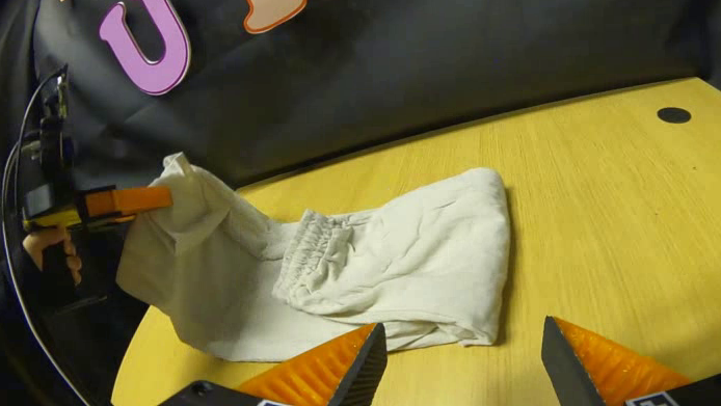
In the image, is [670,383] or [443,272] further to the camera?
[443,272]

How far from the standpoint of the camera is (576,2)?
34.5cm

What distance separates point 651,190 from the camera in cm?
25.5

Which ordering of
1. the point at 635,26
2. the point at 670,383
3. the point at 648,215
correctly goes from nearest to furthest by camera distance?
the point at 670,383 → the point at 648,215 → the point at 635,26

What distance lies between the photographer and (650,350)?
0.152m

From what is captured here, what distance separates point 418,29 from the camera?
458 mm

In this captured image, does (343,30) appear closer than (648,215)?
No

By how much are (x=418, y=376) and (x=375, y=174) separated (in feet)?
1.350

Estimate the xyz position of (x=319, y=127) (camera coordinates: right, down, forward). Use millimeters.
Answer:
(-84, -161, 625)

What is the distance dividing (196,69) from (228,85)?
0.256 ft

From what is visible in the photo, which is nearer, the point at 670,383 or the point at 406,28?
the point at 670,383

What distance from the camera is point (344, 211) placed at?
1.791 ft

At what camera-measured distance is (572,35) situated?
0.388 meters

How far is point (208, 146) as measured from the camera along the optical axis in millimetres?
658

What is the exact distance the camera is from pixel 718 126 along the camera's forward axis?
24.2 centimetres

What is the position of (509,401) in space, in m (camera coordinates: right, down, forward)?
(0.097, 0.173, 0.192)

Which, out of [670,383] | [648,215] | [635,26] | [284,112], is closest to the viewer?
[670,383]

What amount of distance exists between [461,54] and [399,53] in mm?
102

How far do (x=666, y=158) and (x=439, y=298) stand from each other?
1.094 ft

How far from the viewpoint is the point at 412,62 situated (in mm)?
501

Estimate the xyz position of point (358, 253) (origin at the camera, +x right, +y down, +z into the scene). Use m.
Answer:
(-0.004, 0.070, 0.404)

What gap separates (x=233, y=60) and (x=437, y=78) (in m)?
0.371

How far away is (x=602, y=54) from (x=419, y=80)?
324 millimetres
